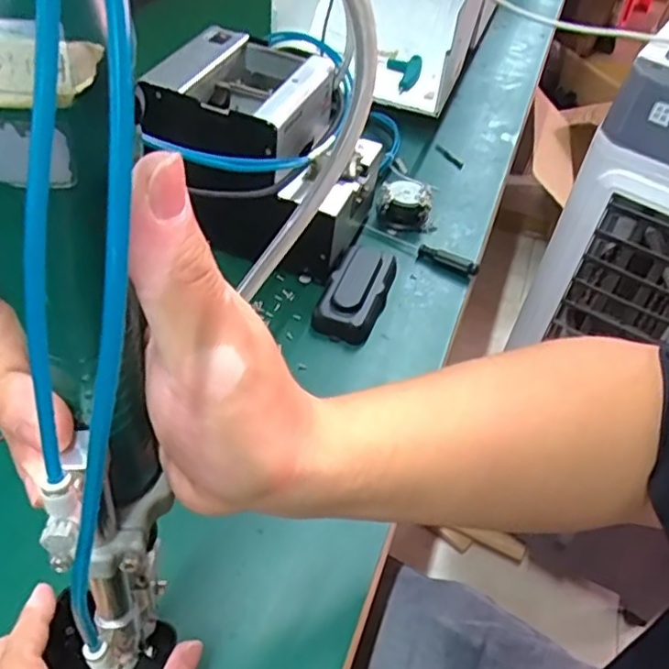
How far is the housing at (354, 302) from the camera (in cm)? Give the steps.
Edge pixels: (379, 249), (333, 339)
True size ≈ 8.9 cm
Apparent size = √((379 - 333)² + (339 - 249)²) = 101 px
Focal length ≈ 640 px
Distance from the camera = focal length × true size / apparent size = 640 × 8.9 / 101 = 56.4 cm
